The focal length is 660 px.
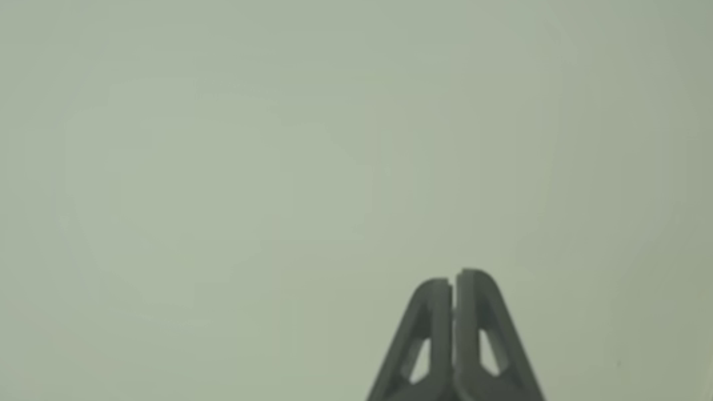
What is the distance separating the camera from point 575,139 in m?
0.670

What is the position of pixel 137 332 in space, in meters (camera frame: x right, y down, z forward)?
(-0.247, 0.151, 0.782)

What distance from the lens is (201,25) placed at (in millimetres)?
628

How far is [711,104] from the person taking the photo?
65.0cm

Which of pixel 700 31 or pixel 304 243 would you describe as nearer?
pixel 700 31

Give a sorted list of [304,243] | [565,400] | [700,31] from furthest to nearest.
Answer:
[565,400] > [304,243] > [700,31]

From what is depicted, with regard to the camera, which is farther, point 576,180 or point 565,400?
point 565,400

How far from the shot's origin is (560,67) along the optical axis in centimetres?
63.7

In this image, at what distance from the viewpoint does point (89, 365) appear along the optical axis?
0.806 m

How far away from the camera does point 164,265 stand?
2.441 ft

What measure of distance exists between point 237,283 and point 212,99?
21.1 centimetres

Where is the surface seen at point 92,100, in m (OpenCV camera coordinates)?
(-0.245, -0.093, 0.661)

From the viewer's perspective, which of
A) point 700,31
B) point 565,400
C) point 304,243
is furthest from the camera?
point 565,400

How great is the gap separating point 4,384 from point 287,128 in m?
0.471

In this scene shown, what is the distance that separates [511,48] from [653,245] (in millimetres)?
295

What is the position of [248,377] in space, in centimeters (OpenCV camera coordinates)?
(-13.0, 21.6, 81.5)

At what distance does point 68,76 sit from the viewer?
0.652 metres

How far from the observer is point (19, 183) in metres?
0.701

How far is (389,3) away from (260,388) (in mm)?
484

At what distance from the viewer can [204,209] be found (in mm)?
713

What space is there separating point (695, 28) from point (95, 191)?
2.032ft

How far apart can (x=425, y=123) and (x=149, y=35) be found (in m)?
0.266

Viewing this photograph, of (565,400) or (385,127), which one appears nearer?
(385,127)
